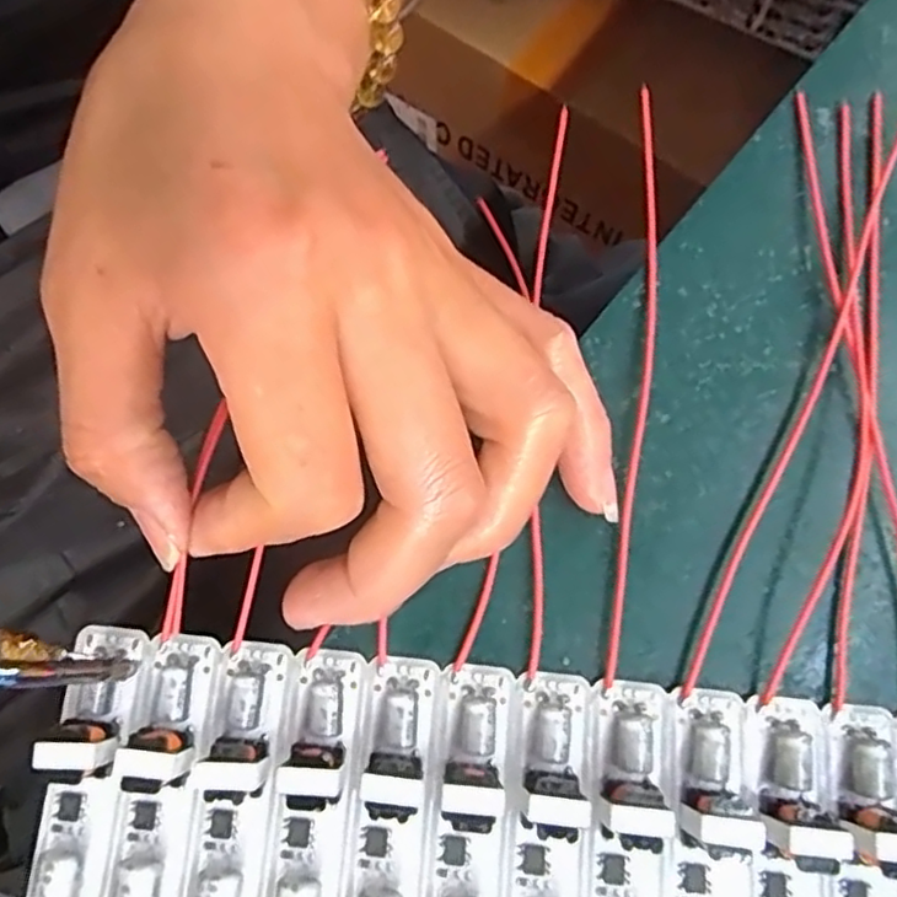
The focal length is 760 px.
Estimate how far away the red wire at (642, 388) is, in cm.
16.9
